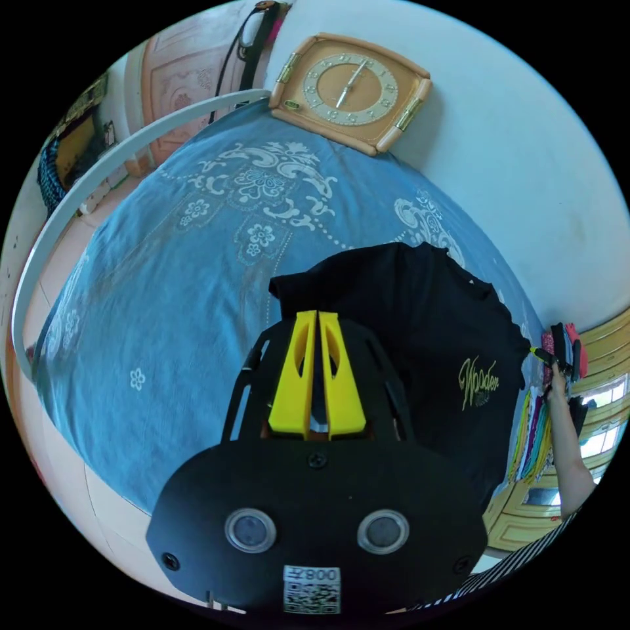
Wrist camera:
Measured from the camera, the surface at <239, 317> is 23.2 centimetres away.
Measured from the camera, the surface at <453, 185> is 53.5 centimetres away.
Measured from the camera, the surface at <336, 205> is 34.3 centimetres away.
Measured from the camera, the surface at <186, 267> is 22.2 centimetres away.
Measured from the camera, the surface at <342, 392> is 7.3 centimetres away.
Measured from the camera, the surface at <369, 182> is 40.4 centimetres away.
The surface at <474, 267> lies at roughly 47.4 centimetres from the camera.
